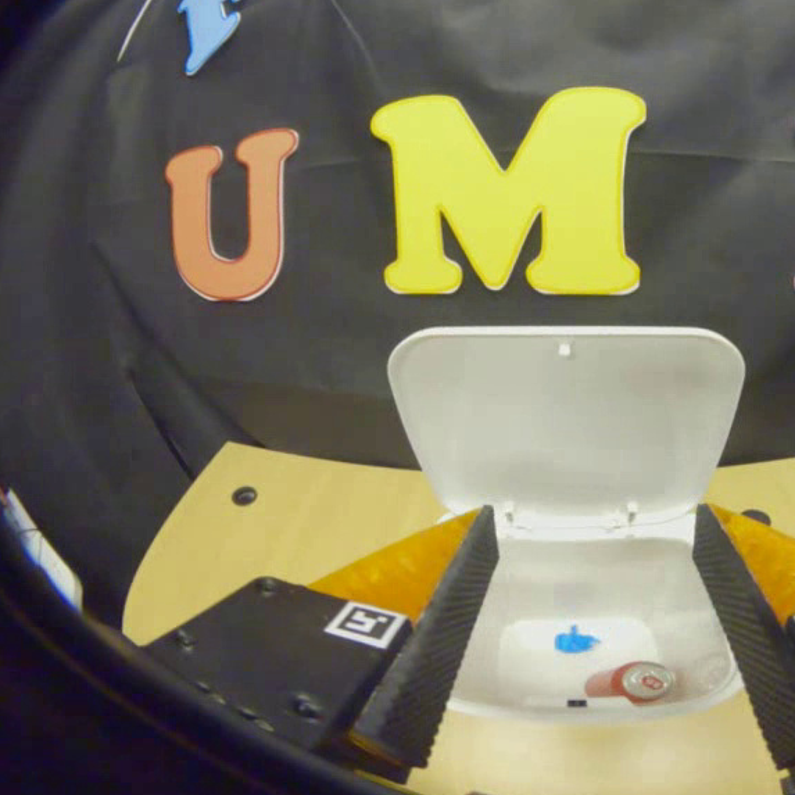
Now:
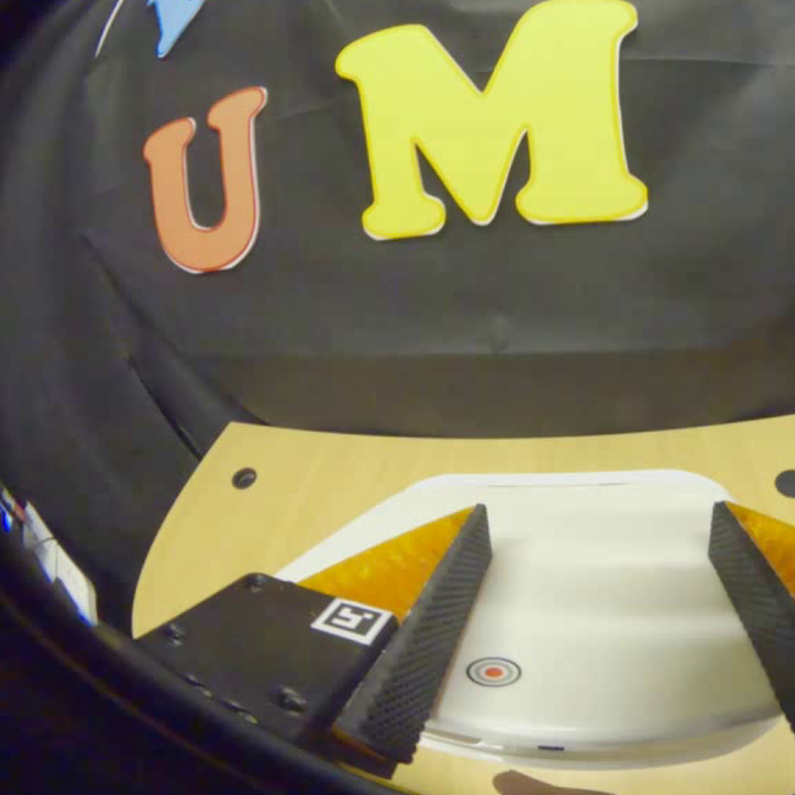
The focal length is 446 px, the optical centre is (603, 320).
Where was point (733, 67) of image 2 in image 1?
[723, 161]
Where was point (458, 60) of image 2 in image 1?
[485, 137]
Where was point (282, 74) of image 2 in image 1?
[314, 119]
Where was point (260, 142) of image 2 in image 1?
[288, 184]
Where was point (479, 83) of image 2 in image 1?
[502, 162]
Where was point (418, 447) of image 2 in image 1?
[413, 479]
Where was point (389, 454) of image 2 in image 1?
[386, 484]
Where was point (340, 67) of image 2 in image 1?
[375, 127]
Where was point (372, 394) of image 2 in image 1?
[375, 429]
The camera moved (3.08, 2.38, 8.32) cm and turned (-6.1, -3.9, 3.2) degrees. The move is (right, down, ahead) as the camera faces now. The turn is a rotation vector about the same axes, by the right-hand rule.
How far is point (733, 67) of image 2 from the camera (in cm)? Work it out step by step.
Same point in image 1: (723, 161)
Lens distortion: too large to triangulate
Depth by eye ~ 38.5 cm
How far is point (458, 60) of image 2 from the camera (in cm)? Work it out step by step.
Same point in image 1: (485, 137)
Lens distortion: too large to triangulate
Depth by eye ~ 38.3 cm
